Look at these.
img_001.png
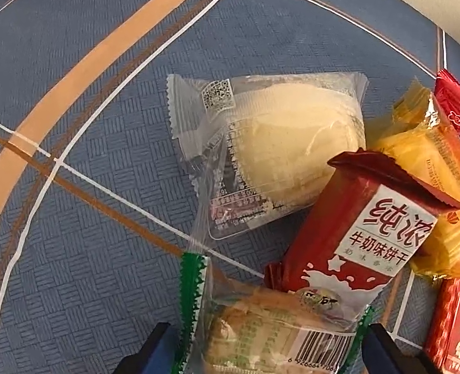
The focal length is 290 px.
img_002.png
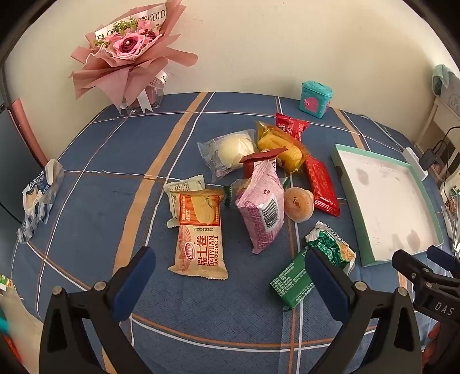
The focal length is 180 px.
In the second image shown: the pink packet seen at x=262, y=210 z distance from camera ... 0.150 m
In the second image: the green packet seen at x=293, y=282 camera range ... 0.161 m
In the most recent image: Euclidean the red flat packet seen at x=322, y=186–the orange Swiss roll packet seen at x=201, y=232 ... 0.188 m
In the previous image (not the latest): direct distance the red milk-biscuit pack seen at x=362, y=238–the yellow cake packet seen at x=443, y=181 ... 0.059 m
